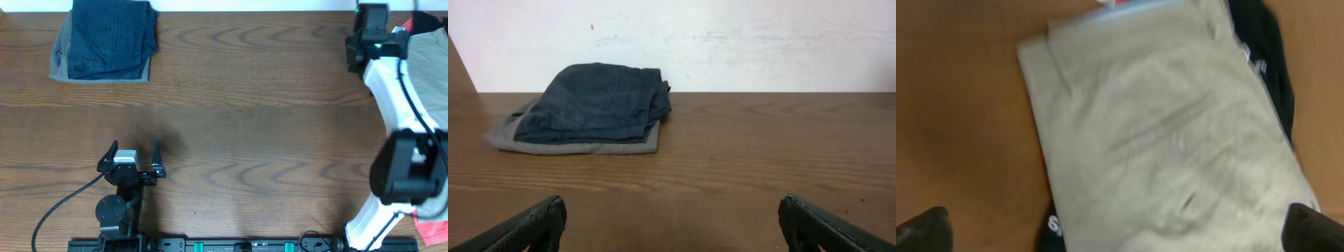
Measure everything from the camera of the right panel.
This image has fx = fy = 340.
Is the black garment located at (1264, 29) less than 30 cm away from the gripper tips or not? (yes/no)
No
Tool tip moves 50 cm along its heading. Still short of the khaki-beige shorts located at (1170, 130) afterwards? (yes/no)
No
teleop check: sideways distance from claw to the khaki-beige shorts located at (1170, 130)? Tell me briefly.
Taken left-right from the claw, the khaki-beige shorts located at (1170, 130) is located 4.9 cm right.
